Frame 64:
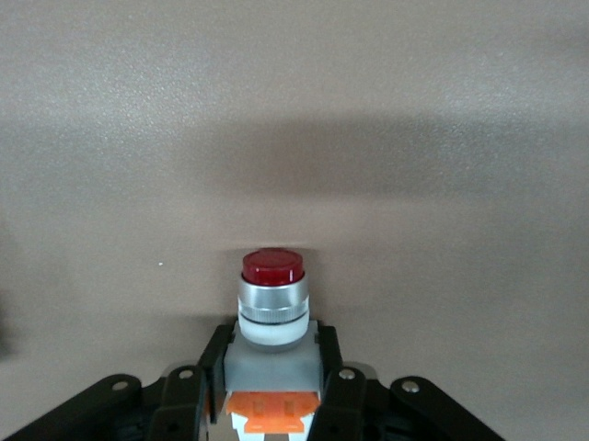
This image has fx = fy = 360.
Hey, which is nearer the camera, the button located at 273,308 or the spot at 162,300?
the button located at 273,308
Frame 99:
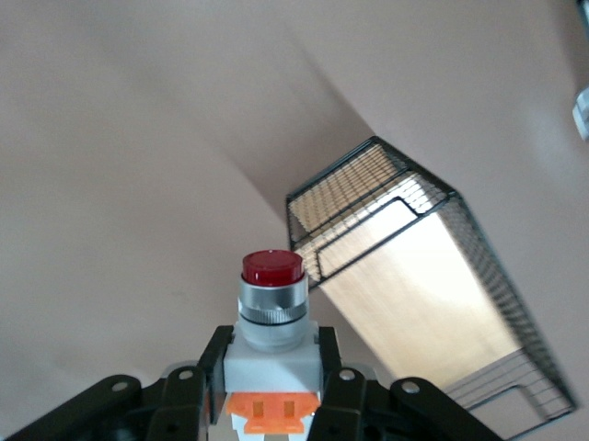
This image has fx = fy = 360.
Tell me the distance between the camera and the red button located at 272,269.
around 13.2 centimetres
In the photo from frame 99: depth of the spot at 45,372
around 63.7 centimetres
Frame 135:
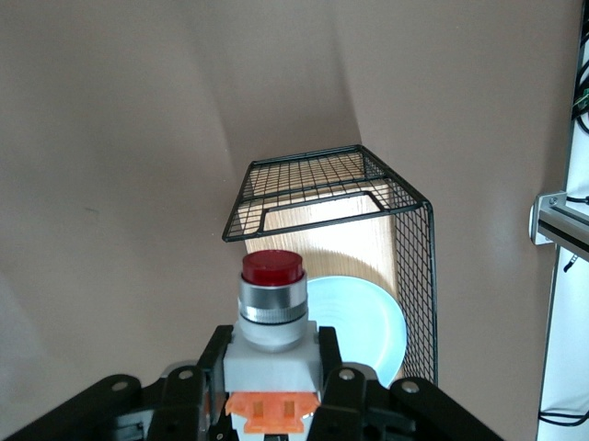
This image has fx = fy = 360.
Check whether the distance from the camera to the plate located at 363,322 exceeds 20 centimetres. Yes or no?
yes
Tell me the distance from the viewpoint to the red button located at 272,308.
around 13.1 centimetres
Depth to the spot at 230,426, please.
around 14.6 centimetres
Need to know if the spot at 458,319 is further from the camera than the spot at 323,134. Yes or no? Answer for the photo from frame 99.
no
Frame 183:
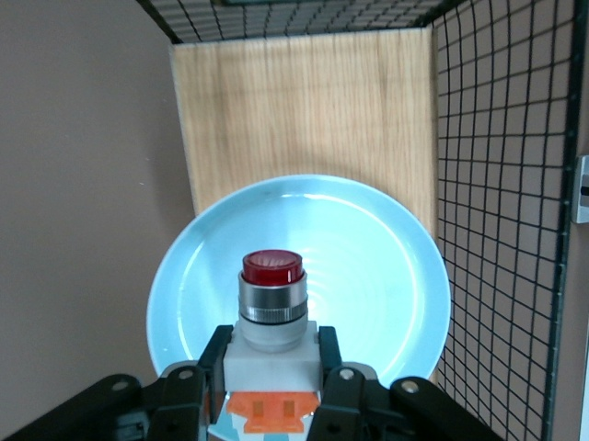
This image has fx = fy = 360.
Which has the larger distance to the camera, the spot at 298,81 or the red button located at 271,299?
the spot at 298,81
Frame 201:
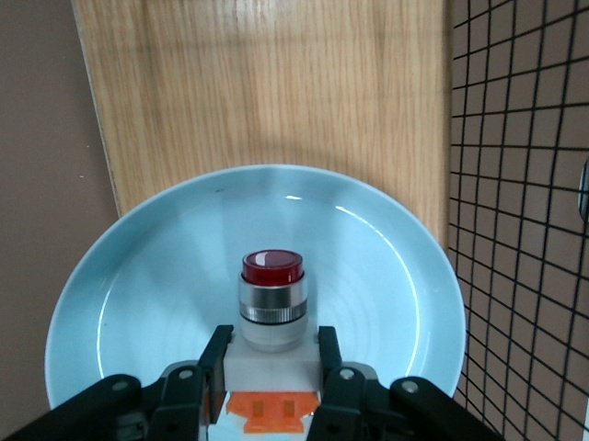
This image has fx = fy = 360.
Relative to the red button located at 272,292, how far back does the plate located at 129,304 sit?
around 2.9 centimetres
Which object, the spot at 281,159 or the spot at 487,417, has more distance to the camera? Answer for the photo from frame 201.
the spot at 487,417
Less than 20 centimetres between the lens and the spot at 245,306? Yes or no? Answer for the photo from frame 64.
yes
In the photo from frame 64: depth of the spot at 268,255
around 14.2 centimetres
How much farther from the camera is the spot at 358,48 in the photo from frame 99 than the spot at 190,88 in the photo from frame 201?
30.8 centimetres
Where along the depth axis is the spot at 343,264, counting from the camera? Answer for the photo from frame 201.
around 16.8 centimetres
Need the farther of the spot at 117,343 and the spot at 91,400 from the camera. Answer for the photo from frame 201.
the spot at 117,343
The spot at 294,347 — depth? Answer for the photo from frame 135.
around 14.0 centimetres
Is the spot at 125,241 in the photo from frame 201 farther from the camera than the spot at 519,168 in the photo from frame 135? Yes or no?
no
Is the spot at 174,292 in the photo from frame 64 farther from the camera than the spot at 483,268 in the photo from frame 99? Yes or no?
no
